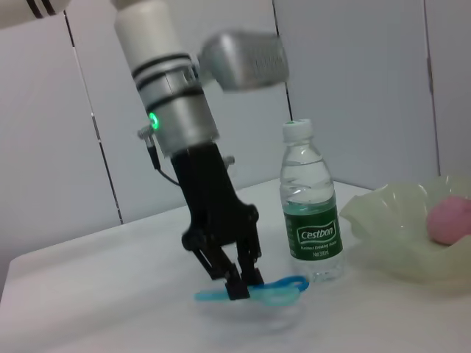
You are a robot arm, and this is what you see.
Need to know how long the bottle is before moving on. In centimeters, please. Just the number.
17.6
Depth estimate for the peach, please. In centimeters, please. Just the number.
50.9
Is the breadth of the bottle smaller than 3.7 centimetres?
no
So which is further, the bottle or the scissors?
bottle
